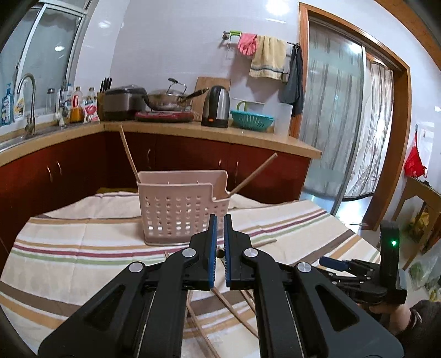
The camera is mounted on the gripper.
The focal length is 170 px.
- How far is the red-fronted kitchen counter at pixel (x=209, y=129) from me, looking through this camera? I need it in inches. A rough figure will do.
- 29 in
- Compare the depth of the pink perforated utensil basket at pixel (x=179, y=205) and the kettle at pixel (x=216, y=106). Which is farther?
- the kettle
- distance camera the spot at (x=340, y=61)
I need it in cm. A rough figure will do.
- 105 cm
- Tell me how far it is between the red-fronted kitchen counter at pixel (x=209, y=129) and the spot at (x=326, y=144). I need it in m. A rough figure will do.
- 1.23 m
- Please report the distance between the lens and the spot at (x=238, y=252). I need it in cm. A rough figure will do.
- 8 cm
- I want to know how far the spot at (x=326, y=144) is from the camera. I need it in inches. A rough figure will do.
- 54 in
